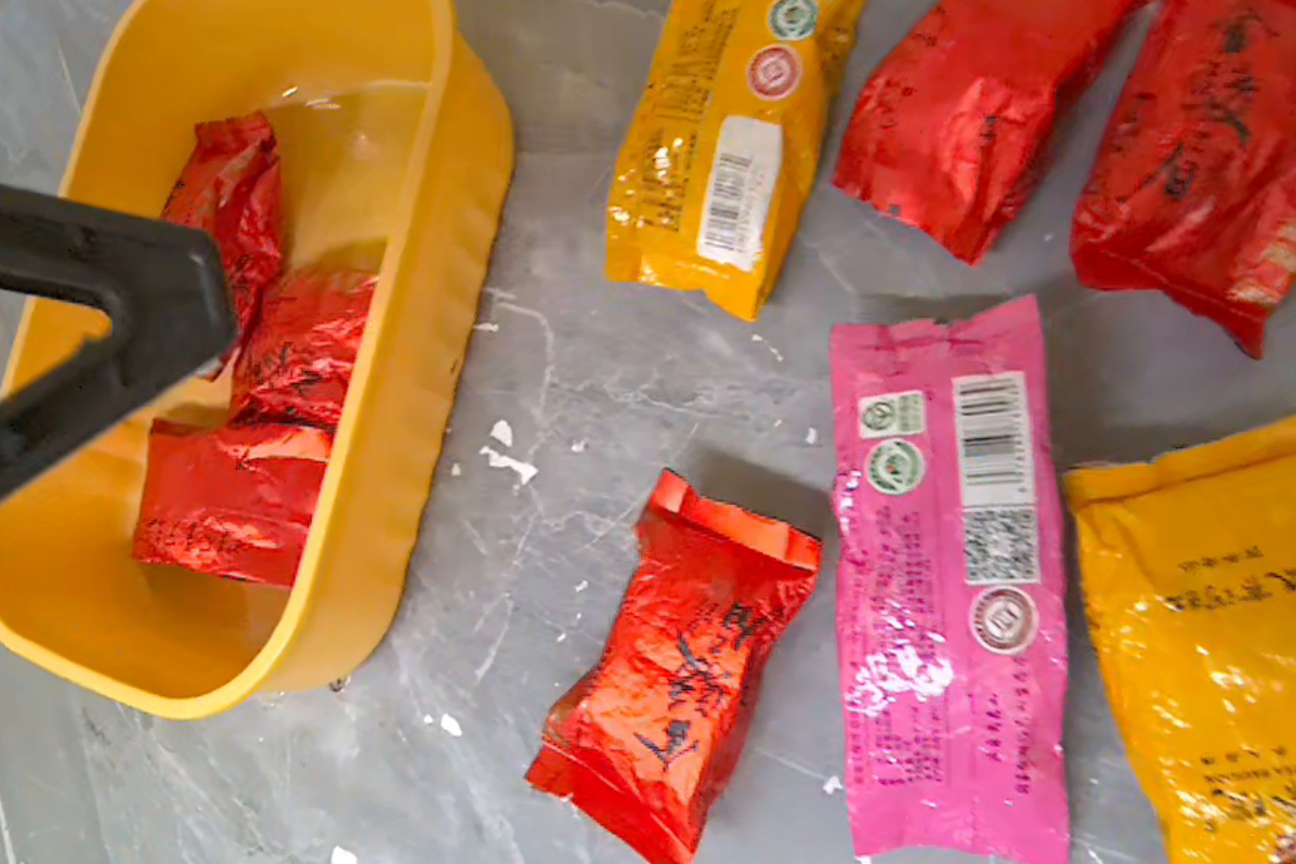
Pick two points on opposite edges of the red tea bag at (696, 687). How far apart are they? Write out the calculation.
Physical size ≈ 4.3 cm
Endpoints: (606, 646), (751, 713)
Size in pixels = √((751 − 606)² + (713 − 646)²) = 160 px
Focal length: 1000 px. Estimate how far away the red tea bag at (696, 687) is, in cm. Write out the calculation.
Distance from the camera = focal length × physical size / size in pixels = 1000 × 4.3 / 160 = 26.9 cm
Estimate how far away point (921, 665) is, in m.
0.249
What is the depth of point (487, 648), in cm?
33.9
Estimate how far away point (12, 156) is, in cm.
50.4
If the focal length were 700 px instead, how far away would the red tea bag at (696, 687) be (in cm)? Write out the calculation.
Distance from the camera = focal length × physical size / size in pixels = 700 × 4.3 / 160 = 18.8 cm
